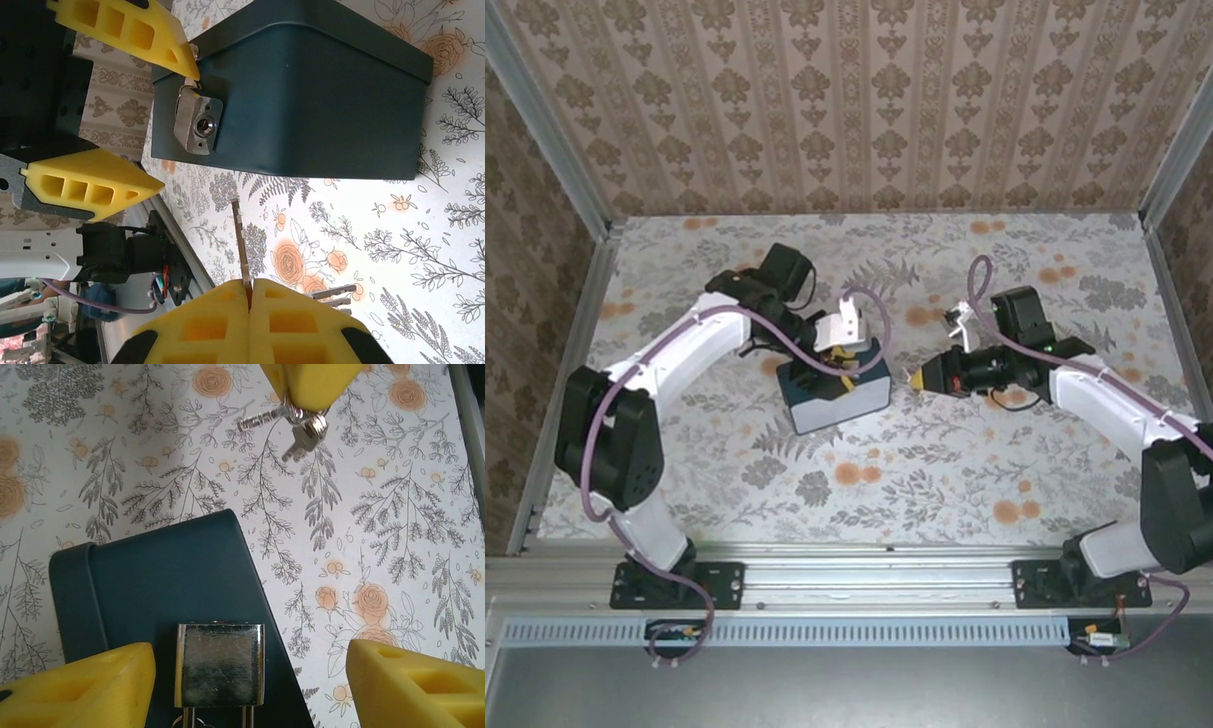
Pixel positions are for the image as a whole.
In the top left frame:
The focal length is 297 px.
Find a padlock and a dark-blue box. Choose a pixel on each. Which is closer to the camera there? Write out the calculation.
Padlock: at (198, 126), depth ≈ 14.9 cm
Dark-blue box: at (303, 91), depth ≈ 12.1 cm
Comparison: 12.1 < 14.9
Answer: dark-blue box
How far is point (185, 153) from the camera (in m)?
0.187
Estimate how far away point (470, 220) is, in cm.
16.7
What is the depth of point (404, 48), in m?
0.159
